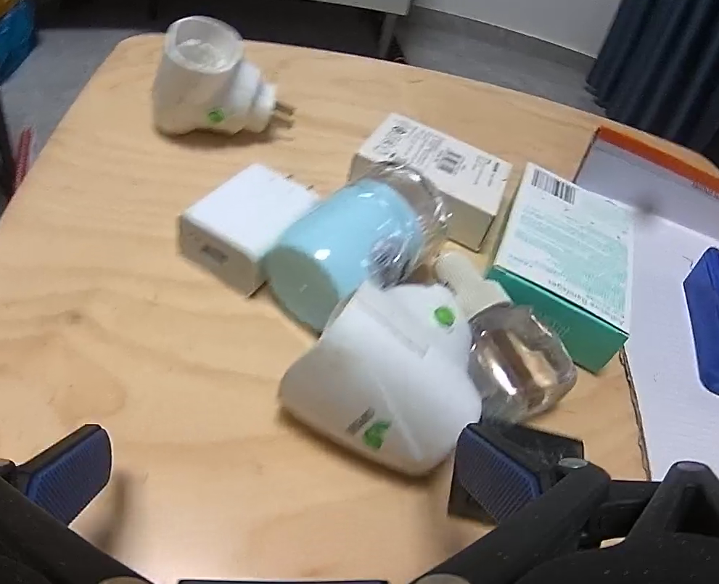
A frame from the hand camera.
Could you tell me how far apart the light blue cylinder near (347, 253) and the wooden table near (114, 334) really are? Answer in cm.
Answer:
roughly 8.7 cm
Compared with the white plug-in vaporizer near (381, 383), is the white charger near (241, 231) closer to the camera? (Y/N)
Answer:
N
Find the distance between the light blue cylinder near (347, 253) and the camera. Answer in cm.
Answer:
Roughly 17.6 cm from the viewpoint.
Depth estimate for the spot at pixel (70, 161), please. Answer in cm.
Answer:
23.5 cm.
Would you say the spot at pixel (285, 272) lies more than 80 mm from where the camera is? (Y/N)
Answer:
Y
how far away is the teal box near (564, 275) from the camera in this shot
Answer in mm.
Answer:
Somewhere near 213 mm.
